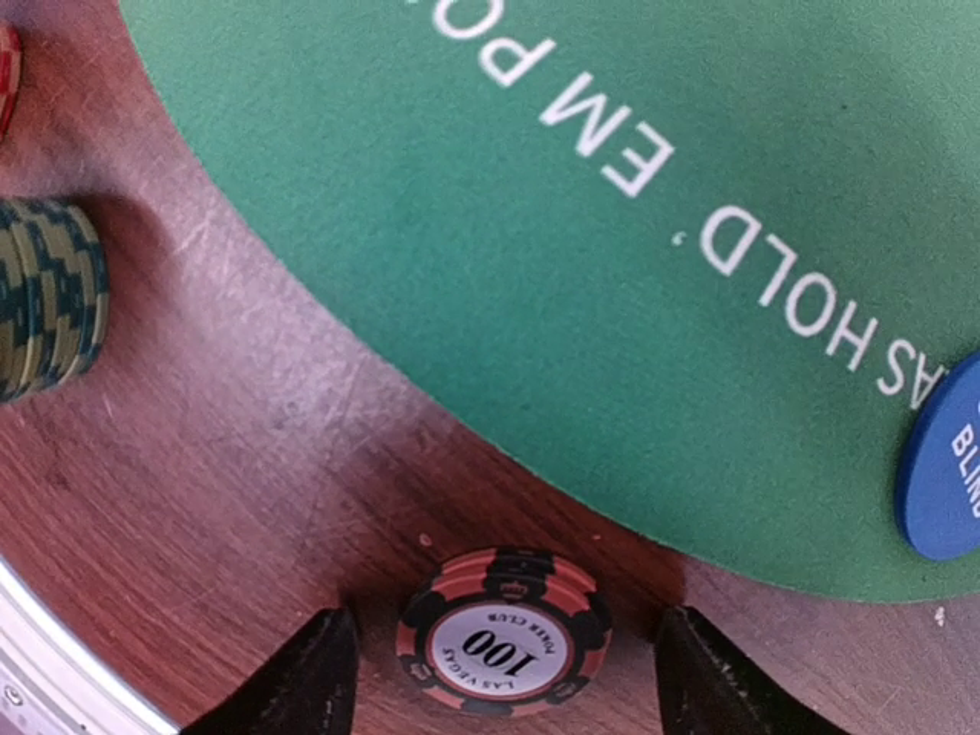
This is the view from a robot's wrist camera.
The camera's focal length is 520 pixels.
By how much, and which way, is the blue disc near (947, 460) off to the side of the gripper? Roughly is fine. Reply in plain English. The left-right offset of the blue disc near (947, 460) with respect to the end effector is 3 in to the right.
